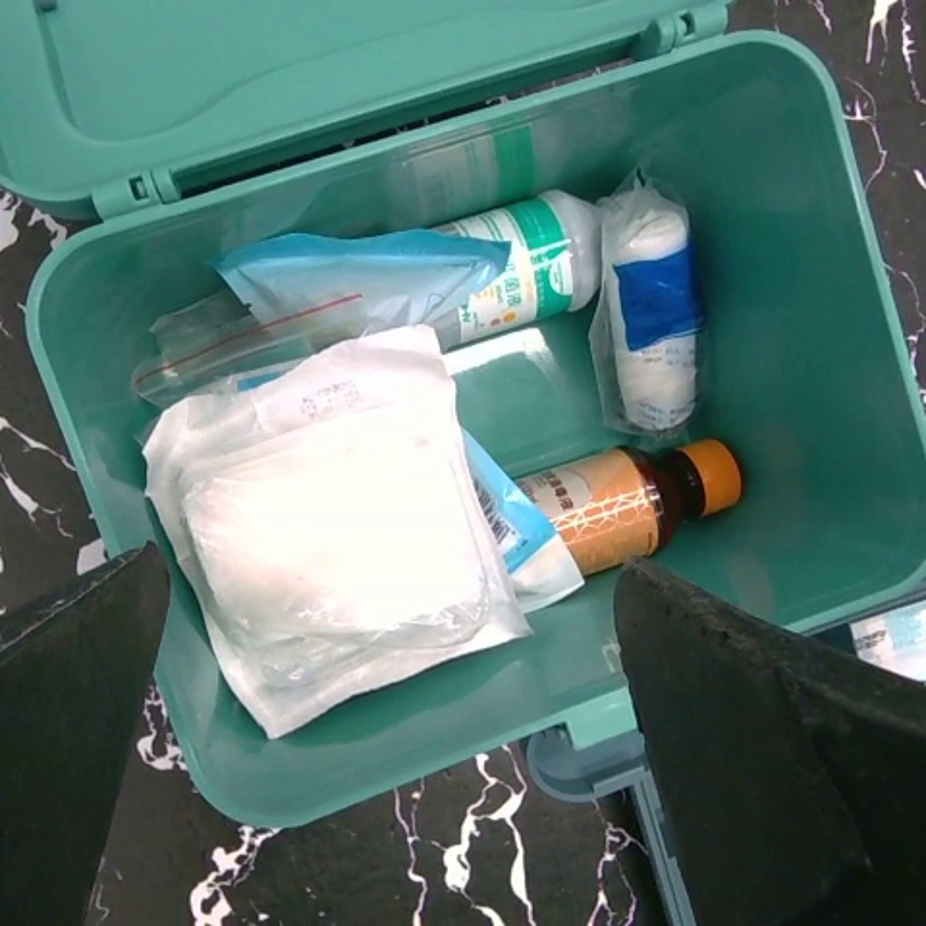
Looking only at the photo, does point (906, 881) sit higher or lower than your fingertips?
lower
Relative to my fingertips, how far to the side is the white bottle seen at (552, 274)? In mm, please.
right: 57 millimeters
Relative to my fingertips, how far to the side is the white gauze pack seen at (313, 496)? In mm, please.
left: 22 millimeters
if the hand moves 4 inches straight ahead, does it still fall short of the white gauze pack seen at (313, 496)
nope
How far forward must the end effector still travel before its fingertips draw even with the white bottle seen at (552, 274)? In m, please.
around 0.147 meters
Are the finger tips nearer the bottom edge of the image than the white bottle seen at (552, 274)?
yep
